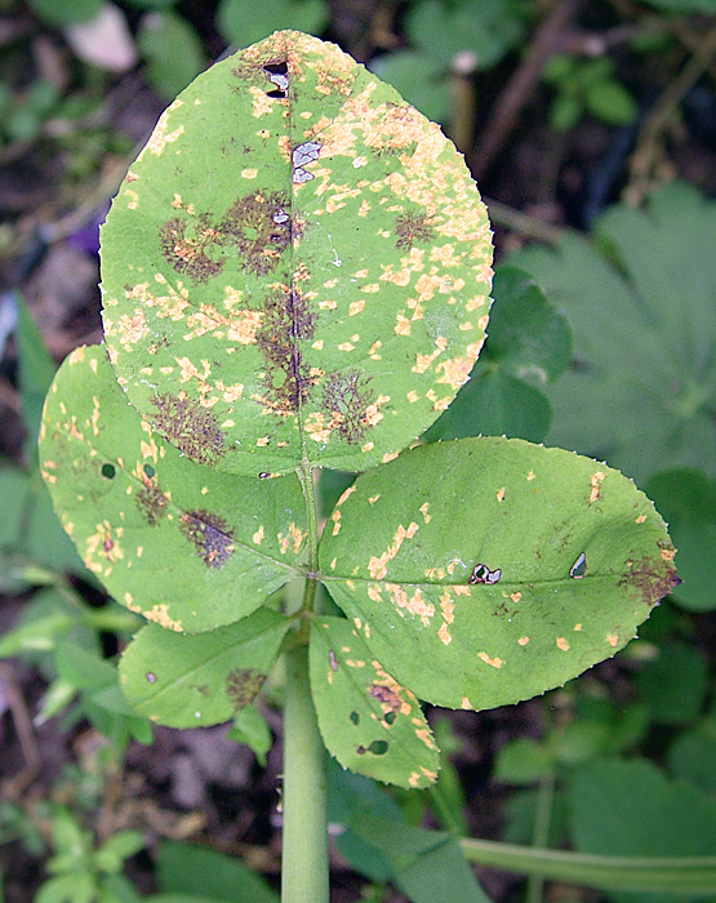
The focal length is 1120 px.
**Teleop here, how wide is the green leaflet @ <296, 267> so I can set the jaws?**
around 3 centimetres

